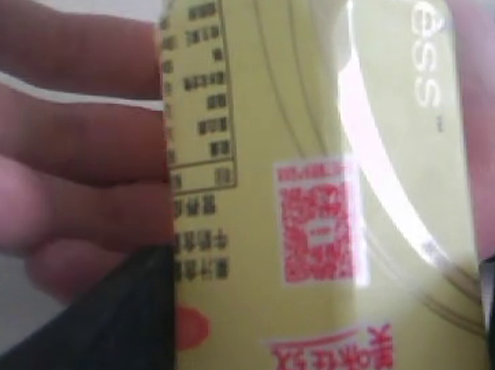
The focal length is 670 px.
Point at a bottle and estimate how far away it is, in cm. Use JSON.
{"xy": [332, 333], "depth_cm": 9.7}
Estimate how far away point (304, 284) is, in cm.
9.8
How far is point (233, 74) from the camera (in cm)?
10.3
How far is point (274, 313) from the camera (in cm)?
9.8
